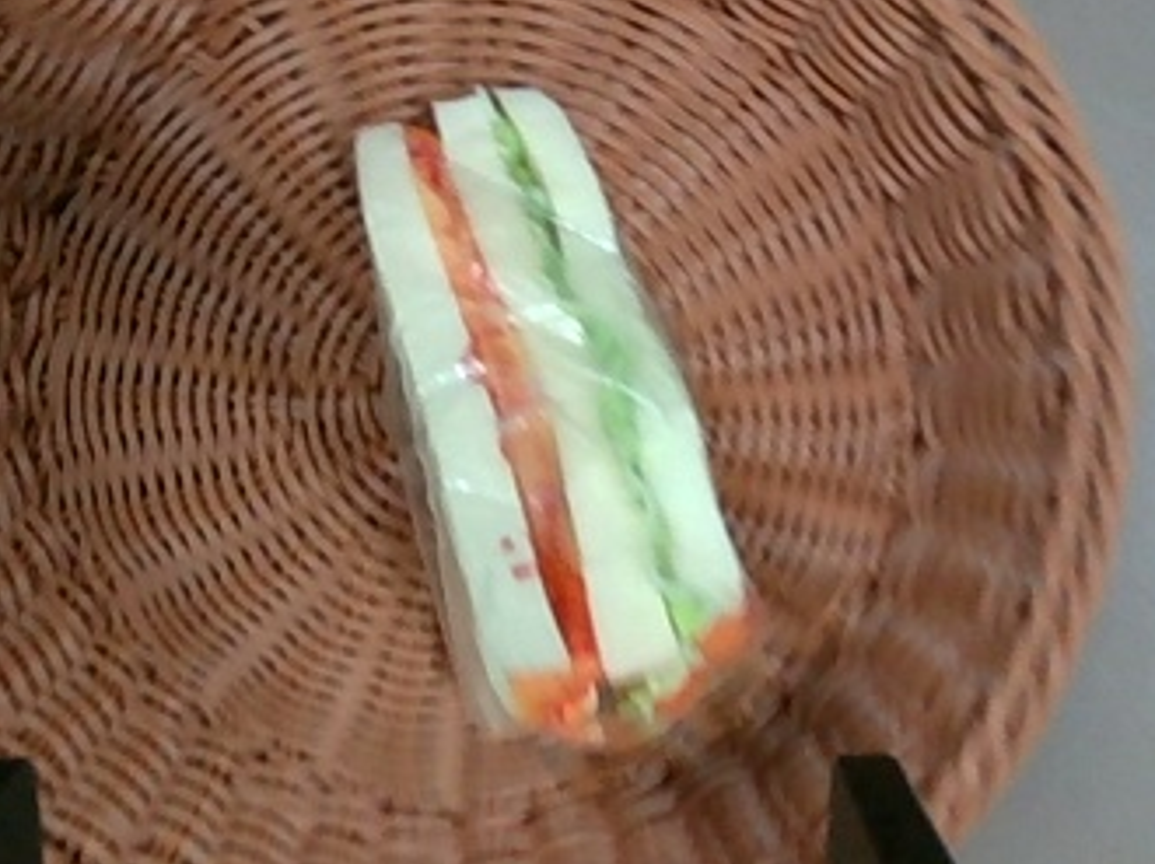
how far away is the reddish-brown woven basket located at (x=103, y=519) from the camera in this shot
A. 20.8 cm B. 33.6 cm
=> B
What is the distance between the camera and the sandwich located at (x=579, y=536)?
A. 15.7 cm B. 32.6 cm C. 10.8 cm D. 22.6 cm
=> D
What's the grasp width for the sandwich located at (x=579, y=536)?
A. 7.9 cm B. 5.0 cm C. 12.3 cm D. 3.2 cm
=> B
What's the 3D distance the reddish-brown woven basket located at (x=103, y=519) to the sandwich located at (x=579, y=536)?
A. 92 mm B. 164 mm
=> B
